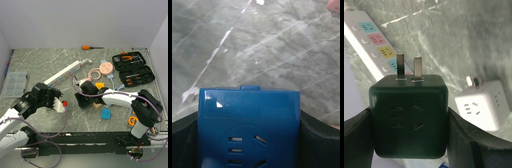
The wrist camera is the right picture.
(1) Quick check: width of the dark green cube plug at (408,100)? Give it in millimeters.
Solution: It's about 54 mm across.
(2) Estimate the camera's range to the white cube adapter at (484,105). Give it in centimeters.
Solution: That's 21.2 cm.
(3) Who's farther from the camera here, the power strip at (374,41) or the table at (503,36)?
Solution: My answer is the power strip.
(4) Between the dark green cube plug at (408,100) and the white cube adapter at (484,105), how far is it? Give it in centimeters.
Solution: Just about 14.2 cm.
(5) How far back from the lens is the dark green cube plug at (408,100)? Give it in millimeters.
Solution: 107 mm from the camera.
